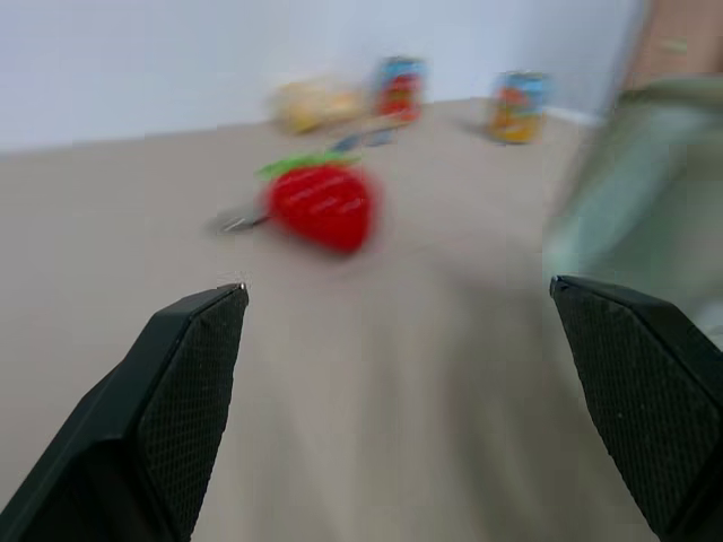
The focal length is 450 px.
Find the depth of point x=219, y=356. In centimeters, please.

Roughly 8.4 centimeters from the viewpoint.

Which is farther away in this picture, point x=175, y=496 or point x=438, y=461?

Point x=438, y=461.

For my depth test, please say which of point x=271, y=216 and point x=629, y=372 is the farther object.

That would be point x=271, y=216.

